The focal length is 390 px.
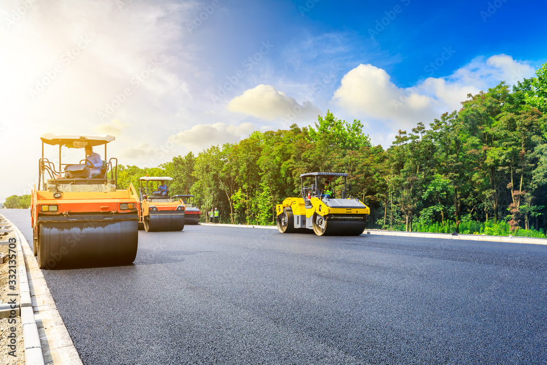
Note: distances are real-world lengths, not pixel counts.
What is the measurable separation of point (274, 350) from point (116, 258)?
4.87m

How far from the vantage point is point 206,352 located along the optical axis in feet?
9.87

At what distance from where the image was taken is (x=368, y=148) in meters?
30.3

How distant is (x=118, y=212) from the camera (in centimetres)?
668

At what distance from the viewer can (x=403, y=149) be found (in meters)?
26.6

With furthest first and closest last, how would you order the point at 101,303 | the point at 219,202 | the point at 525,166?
the point at 219,202 → the point at 525,166 → the point at 101,303

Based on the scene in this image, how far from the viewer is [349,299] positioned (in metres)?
4.64

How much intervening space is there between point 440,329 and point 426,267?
3610 millimetres

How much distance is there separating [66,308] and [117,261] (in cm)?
294

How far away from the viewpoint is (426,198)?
27359 millimetres

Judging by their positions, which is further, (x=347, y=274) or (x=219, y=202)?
(x=219, y=202)

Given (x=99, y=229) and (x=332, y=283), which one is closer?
(x=332, y=283)

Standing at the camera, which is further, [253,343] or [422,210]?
[422,210]

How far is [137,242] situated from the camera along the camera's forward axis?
702 centimetres

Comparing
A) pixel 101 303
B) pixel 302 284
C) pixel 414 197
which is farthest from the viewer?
pixel 414 197

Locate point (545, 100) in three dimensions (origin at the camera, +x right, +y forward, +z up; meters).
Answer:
(18.17, 25.84, 5.45)

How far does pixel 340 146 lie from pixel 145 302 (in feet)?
101

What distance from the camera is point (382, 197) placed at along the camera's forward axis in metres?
28.9

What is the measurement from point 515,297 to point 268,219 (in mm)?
33686

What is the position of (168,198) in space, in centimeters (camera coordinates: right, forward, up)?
(-485, 1788, -73)

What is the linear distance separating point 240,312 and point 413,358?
183 centimetres

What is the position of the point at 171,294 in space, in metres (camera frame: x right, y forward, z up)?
(-1.29, 4.88, -1.42)

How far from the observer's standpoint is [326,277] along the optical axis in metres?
5.95
